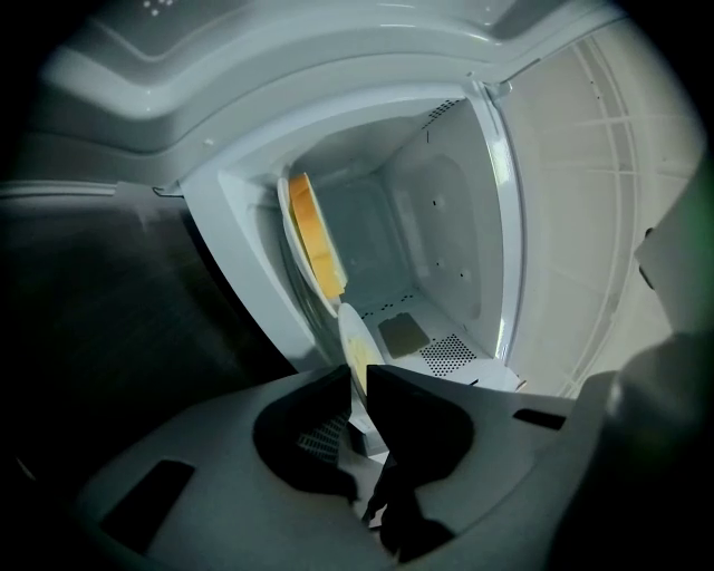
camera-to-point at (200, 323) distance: 4.0 inches
